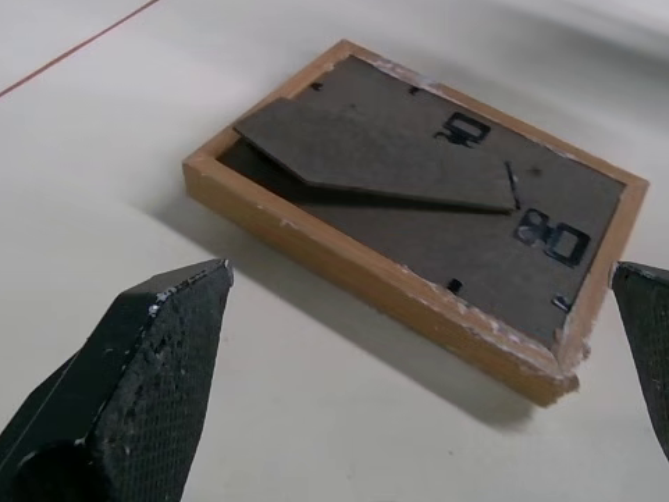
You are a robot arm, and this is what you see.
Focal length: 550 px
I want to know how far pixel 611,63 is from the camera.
33.2 cm
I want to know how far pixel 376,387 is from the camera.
19.7 cm
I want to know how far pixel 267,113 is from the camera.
22.4 cm
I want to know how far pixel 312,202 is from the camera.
21.1 cm
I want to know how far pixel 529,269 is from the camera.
20.0 cm
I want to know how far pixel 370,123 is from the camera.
23.1 cm
